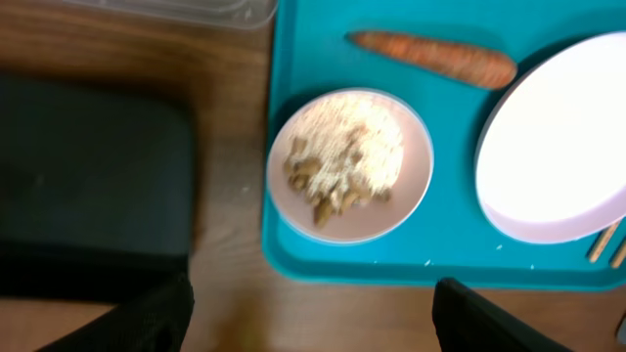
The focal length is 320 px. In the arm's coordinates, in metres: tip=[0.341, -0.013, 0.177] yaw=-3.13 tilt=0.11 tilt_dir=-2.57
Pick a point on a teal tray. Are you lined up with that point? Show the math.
Teal tray: at (446, 238)
Spot straight below the gripper: (294, 139)
Gap right in the picture ≈ 0.152 m
Gap up in the picture ≈ -0.112 m
Picture right, in the arm's axes = (cos(yaw), sin(yaw)) = (cos(-3.13), sin(-3.13)) = (-1.000, -0.012)
Picture up, in the arm's axes = (-sin(yaw), cos(yaw)) = (0.012, -1.000)
Move = gap right · picture right + gap up · picture up = 0.152 · (-1.000, -0.012) + (-0.112) · (0.012, -1.000) = (-0.153, 0.110) m
New position = tip + move = (0.341, -0.013) + (-0.153, 0.110) = (0.188, 0.097) m
Length of the move = √((-0.153)² + 0.110²) = 0.188 m
Lined up (within 0.02 m)? 0.188 ≥ 0.02, so no
